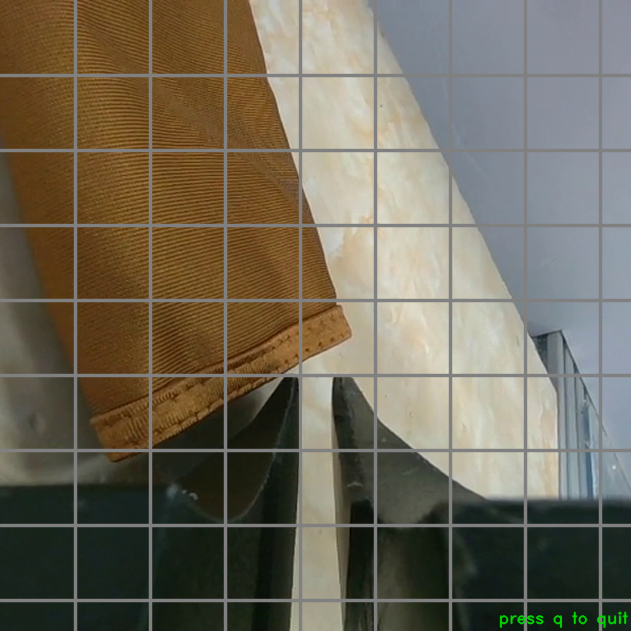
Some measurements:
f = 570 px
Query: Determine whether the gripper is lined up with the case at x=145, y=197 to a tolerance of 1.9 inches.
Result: no
